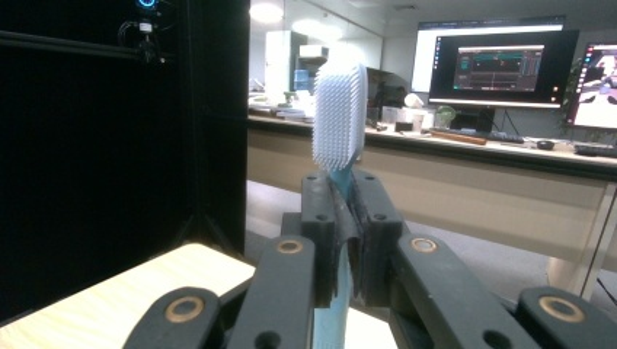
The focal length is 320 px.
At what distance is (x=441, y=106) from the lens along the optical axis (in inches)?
66.64

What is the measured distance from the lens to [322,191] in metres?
0.092

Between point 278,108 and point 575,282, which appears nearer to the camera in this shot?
point 575,282

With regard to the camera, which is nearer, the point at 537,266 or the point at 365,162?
the point at 365,162

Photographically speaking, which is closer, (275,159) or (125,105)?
(125,105)

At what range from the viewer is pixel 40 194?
1.025m

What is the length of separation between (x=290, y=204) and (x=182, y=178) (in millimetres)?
1148

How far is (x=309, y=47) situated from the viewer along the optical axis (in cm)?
455.8

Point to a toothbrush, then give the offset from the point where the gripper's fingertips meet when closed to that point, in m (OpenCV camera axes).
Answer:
[338, 115], offset (0.000, -0.024, -0.019)

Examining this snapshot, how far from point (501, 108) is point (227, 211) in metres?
1.425

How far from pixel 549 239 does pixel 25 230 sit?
6.091ft

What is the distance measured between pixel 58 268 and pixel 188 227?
49.8 cm

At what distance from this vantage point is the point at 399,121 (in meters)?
1.542

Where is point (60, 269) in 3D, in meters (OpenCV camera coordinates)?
(-0.882, 0.340, 1.118)

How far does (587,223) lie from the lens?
1.134m

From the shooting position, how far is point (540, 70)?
1.423 m

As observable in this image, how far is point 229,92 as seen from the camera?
4.268 ft

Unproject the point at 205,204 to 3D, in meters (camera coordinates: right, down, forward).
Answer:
(-0.484, 0.142, 1.500)
